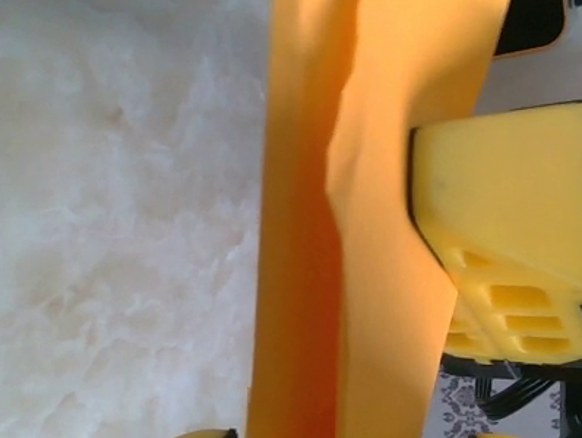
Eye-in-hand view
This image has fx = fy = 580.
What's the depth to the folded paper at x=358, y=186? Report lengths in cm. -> Approximately 7.1 cm
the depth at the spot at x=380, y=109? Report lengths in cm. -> Approximately 7.5 cm
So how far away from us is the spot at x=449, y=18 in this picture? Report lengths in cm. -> Approximately 8.8 cm
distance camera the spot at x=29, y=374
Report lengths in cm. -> Approximately 22.7 cm
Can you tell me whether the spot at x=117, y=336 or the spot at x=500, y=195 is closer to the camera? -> The spot at x=500, y=195
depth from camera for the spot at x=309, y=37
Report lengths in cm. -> Approximately 6.5 cm
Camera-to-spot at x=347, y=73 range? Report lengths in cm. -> Approximately 6.9 cm
